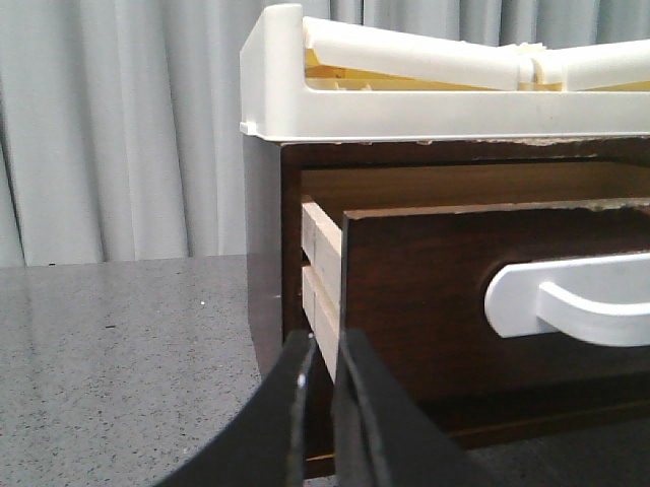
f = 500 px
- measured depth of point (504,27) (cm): 88
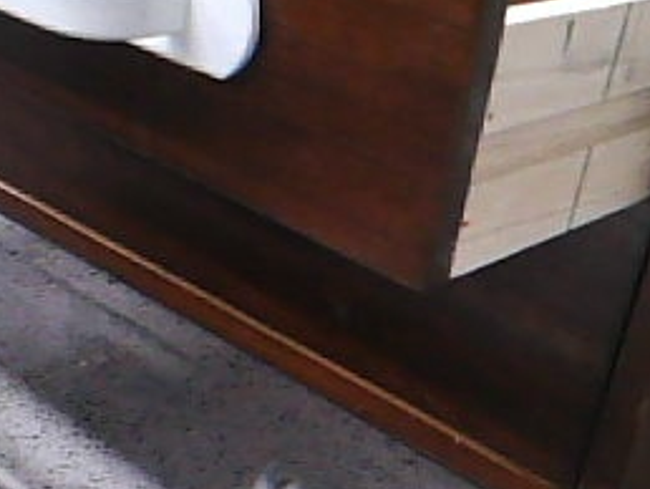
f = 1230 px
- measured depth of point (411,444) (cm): 43
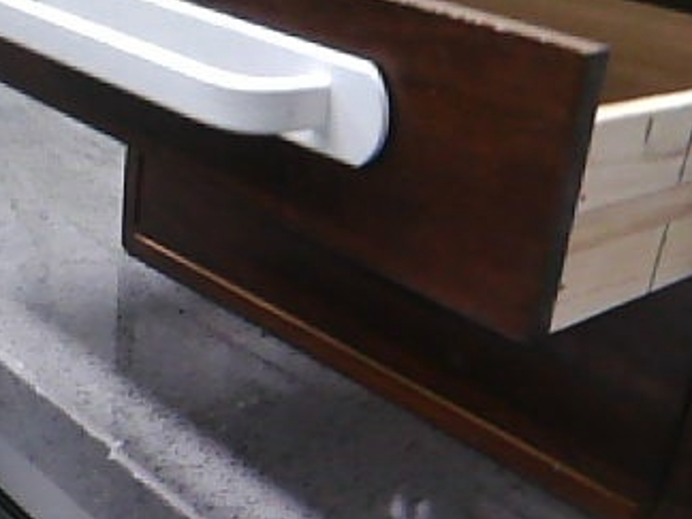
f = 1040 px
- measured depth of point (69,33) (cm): 34
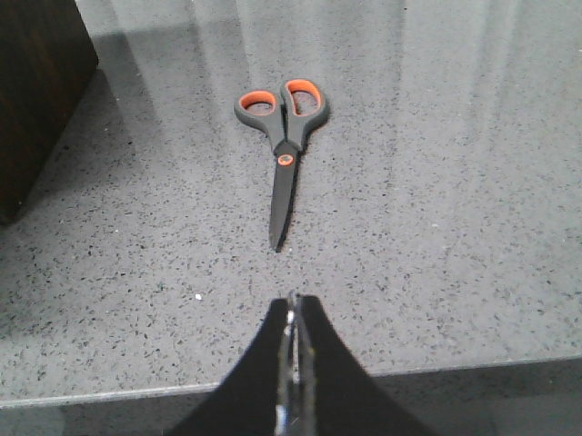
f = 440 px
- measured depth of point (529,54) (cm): 42
